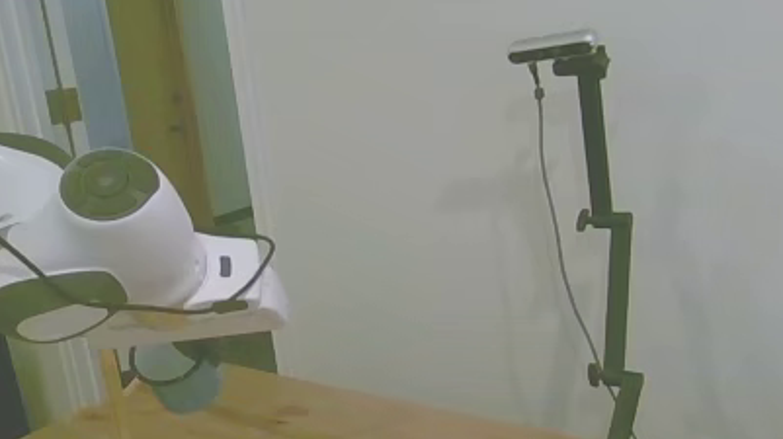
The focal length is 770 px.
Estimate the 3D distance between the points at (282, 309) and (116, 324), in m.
0.160
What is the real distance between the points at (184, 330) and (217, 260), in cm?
10.1
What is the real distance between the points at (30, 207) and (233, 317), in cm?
21.8
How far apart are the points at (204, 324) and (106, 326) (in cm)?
9.2
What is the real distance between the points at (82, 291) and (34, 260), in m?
0.042
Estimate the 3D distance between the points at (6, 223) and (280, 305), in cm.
25.3
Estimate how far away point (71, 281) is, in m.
0.575
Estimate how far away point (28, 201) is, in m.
0.604
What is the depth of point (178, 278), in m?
0.636
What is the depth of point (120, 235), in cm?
56.1
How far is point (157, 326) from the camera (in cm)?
68.7
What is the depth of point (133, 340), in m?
0.762
